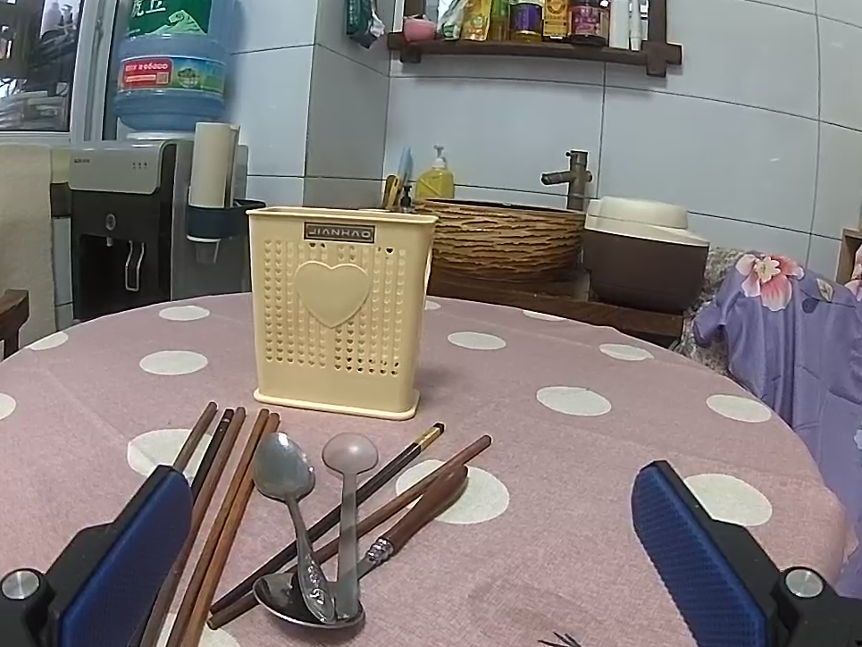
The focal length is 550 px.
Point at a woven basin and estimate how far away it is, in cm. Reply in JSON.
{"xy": [483, 239], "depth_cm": 101.0}
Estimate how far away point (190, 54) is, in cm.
98.9
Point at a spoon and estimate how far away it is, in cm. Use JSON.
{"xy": [349, 452], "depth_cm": 34.4}
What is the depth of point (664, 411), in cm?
46.3
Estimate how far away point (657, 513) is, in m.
0.093
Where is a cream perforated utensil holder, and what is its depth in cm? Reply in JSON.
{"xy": [339, 279], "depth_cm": 40.1}
